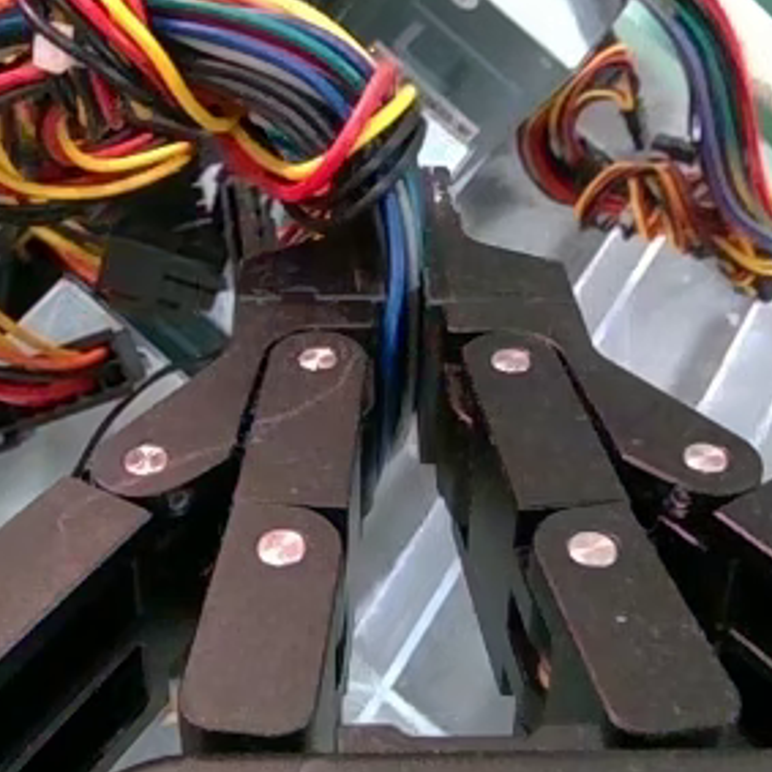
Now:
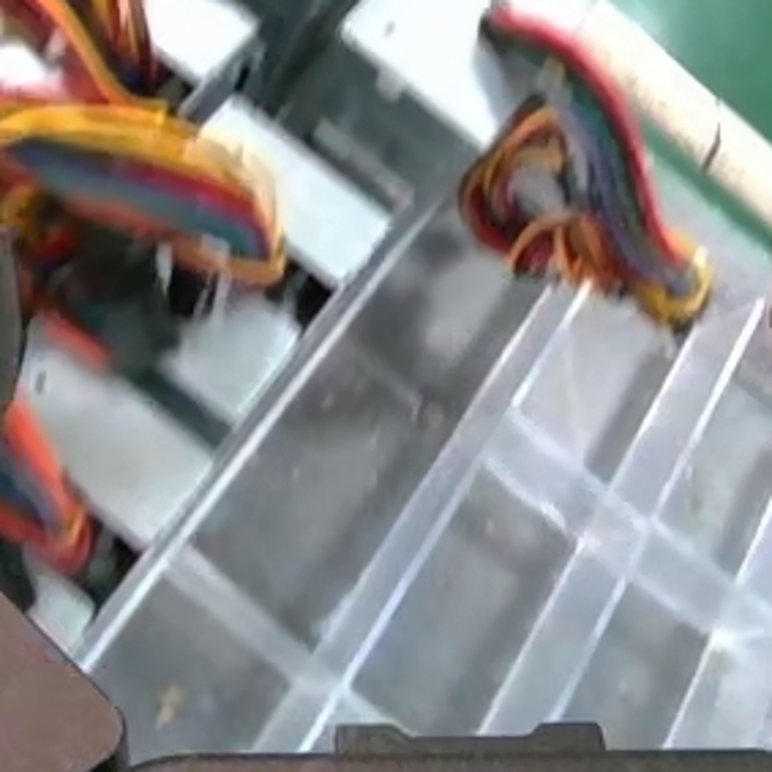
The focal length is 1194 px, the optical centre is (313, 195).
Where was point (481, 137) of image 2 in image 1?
[564, 60]
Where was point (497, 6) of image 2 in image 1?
out of view
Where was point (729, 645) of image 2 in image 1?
out of view
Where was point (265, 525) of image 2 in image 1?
hidden
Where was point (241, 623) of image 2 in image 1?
hidden
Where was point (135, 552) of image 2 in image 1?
hidden
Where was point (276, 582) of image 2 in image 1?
hidden
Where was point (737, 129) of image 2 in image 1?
out of view
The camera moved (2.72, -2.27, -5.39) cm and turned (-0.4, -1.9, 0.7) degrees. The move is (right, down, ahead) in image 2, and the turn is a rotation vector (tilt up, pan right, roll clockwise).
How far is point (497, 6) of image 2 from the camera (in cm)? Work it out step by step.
Match in image 1: out of view, so can't triangulate
Estimated depth ≈ 39.9 cm
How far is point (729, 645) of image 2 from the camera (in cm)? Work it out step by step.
Match in image 1: out of view, so can't triangulate
Estimated depth ≈ 49.3 cm
